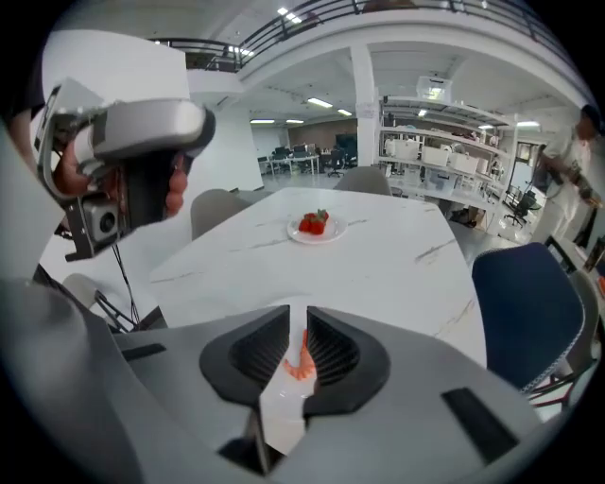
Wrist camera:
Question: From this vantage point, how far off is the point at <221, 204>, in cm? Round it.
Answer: I'd say 83cm.

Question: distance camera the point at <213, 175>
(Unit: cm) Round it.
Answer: Depth: 350cm.

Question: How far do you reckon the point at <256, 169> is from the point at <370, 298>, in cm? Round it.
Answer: Approximately 540cm.

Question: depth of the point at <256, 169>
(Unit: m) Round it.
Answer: Somewhere near 4.65m.

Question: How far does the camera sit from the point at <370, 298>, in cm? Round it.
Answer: Looks like 20cm.

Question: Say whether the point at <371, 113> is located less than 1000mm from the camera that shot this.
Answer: No.

